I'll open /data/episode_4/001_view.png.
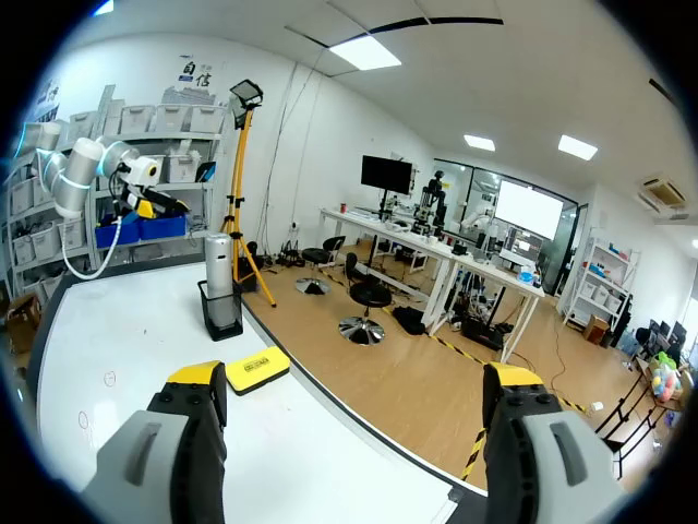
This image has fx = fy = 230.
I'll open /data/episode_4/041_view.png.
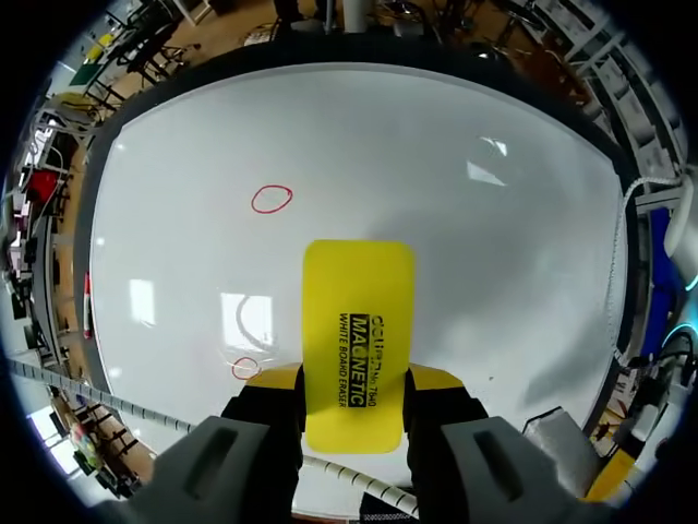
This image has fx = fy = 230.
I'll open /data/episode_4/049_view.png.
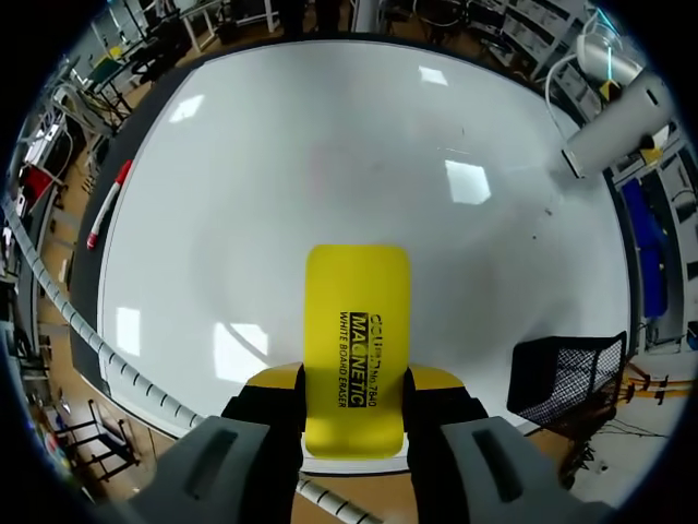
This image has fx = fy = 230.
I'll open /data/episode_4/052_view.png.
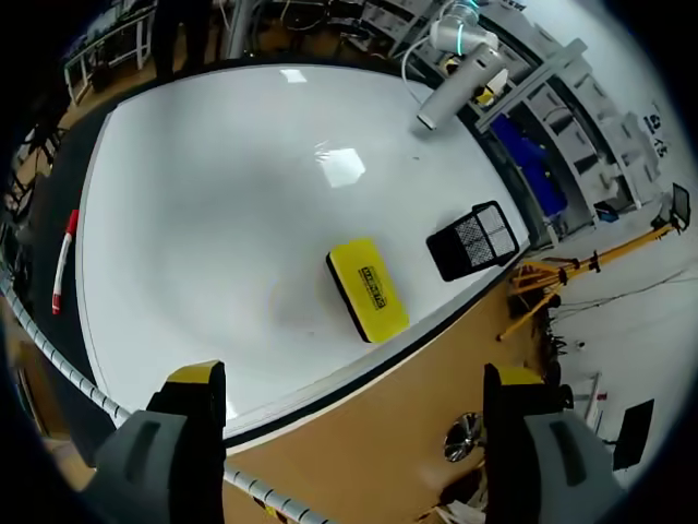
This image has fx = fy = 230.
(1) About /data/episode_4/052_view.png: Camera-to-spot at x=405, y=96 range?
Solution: Around 0.45 m
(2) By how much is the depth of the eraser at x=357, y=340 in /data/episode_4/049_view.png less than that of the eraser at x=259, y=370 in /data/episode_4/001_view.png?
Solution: 0.22 m
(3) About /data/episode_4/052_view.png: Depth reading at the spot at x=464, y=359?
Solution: Around 1.26 m
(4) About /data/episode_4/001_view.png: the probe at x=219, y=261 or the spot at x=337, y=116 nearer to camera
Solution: The probe at x=219, y=261
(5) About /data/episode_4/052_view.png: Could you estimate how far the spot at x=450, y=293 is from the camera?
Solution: Around 0.31 m
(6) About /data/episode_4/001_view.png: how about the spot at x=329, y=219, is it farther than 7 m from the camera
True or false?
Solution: False
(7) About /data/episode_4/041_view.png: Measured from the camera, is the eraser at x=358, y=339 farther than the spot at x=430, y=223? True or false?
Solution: False
